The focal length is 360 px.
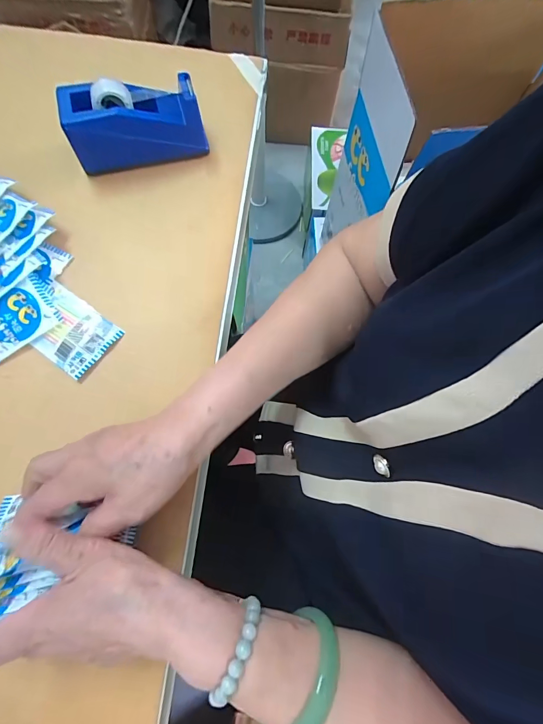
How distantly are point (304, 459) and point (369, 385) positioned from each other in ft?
0.379

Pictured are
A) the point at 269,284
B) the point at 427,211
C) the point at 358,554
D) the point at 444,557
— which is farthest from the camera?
the point at 269,284

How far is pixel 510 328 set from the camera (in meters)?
0.175

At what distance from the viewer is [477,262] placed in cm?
19.6

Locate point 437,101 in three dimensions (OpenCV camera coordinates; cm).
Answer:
(28.0, -43.8, 60.9)

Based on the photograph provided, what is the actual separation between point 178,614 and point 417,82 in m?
0.756

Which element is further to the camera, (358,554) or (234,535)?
(234,535)

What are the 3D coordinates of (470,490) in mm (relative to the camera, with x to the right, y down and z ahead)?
(105, 68, 192)

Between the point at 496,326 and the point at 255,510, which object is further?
the point at 255,510

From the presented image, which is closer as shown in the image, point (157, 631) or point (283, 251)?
point (157, 631)

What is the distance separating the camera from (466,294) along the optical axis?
0.197m

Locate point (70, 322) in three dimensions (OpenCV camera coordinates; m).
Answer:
(-0.205, -0.040, 0.367)

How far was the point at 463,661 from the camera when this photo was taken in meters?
0.188

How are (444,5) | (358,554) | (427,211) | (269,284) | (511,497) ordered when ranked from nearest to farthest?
(511,497) < (427,211) < (358,554) < (444,5) < (269,284)

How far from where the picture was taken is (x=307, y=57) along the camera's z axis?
3.390 ft

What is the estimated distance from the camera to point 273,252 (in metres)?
1.136

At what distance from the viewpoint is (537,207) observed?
6.76 inches

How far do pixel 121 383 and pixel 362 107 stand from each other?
0.543m

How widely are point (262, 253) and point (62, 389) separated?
87.2 centimetres

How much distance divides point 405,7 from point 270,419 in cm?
57.2

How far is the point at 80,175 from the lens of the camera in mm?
433

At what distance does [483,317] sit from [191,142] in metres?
0.401

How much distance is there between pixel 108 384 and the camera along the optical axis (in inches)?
13.99
